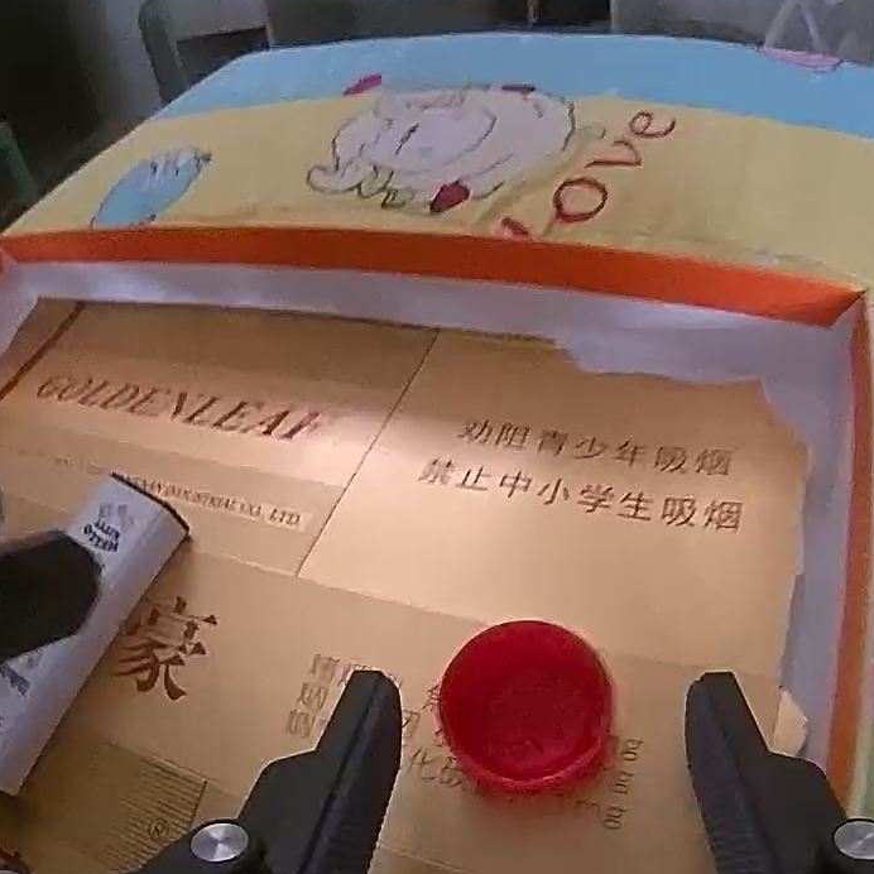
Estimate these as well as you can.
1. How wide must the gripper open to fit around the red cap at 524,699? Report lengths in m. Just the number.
0.029
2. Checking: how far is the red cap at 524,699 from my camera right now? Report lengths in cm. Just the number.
13.2
